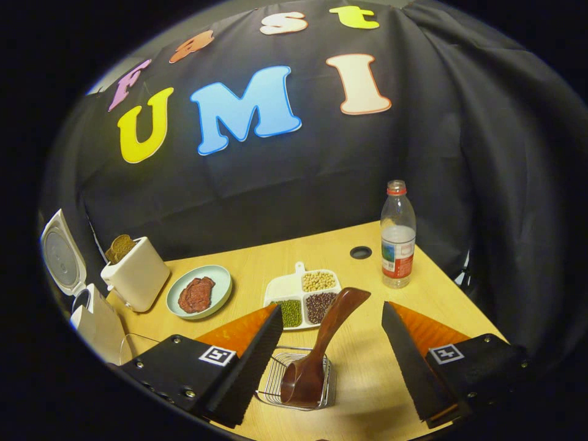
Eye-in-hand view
delta depth the spot at pixel 354,212 vs the spot at pixel 380,276, in inches? Number only.
10.8

Give me the range from the camera to the spot at pixel 252,127. Measure in inches. Number only.
21.4

From this vantage point, how far off is the spot at pixel 199,108, in inches? Number only.
20.1

Camera-to-spot at pixel 316,146 range, in inches? Number only.
22.1

What's the camera depth reading for the spot at pixel 180,263, in inches? Number only.
24.4

Give an estimate of the distance between the spot at pixel 354,212 and the spot at pixel 199,108. Measure in inches. Number only.
27.1

